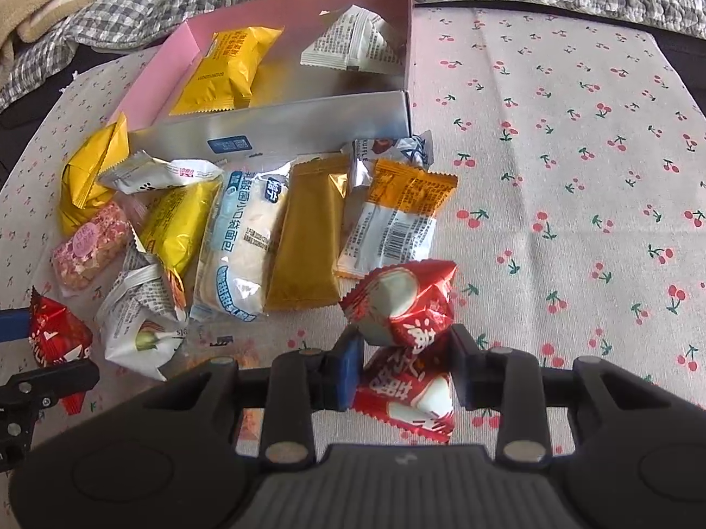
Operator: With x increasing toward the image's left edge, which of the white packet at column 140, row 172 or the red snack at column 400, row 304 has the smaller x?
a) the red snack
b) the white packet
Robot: a
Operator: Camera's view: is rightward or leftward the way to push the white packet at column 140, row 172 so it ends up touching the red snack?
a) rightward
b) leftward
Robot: a
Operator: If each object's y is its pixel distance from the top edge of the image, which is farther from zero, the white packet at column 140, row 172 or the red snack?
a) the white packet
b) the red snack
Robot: b
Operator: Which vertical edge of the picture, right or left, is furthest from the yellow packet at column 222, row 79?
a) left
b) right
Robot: b
